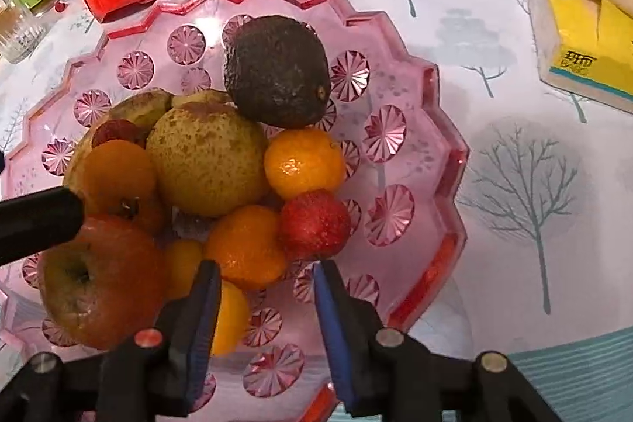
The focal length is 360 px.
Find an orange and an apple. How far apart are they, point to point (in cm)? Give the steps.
Orange: at (302, 158), depth ≈ 16.8 cm
Apple: at (101, 284), depth ≈ 13.2 cm
Gap across the image ≈ 10.1 cm
Depth gap = 16.8 - 13.2 = 3.6 cm
Distance = √(gap across the image² + depth gap²) = √(10.1² + 3.6²) = 10.7 cm
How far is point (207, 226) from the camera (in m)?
0.214
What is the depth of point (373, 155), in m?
0.175
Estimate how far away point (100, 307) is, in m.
0.130
